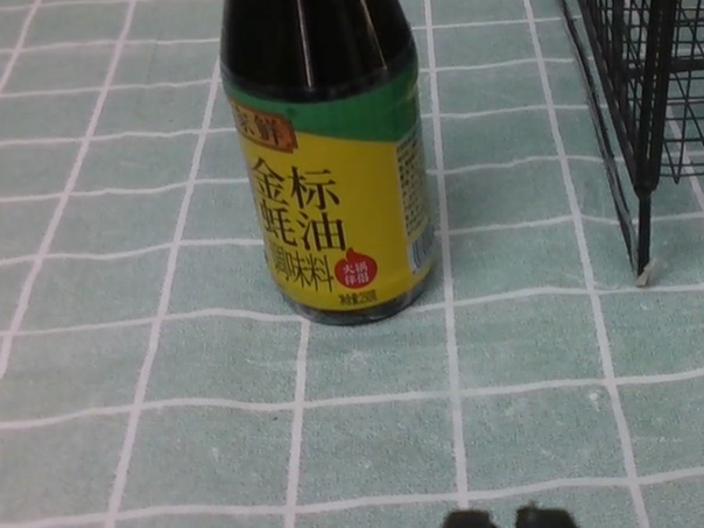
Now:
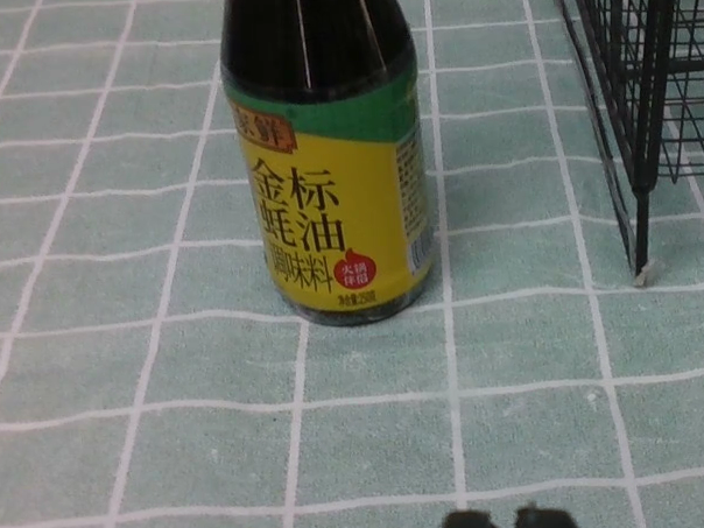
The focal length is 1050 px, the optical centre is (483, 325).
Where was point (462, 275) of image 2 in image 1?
[463, 275]
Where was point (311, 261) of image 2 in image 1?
[312, 260]
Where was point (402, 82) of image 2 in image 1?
[403, 81]
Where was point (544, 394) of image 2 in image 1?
[546, 393]
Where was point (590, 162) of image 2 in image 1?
[591, 161]
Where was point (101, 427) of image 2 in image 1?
[101, 424]
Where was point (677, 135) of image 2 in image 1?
[679, 135]
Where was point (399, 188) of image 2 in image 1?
[400, 186]
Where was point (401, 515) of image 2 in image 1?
[403, 515]
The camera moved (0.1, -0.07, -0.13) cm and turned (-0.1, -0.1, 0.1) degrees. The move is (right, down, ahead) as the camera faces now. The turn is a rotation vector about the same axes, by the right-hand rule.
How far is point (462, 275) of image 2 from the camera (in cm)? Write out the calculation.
In image 1: (463, 275)
Lens distortion: small
Corrected for the turn = (463, 275) rotated by (0.1, 0.1, -0.1) degrees = (465, 273)
Shift in x = 465 - 462 = 3 px, too small to triangulate
Estimated depth ≈ 36.2 cm
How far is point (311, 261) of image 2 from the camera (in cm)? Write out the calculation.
In image 1: (312, 260)
Lens distortion: small
Corrected for the turn = (312, 260) rotated by (0.1, 0.1, -0.1) degrees = (314, 258)
Shift in x = 314 - 311 = 3 px, too small to triangulate
Estimated depth ≈ 32.4 cm
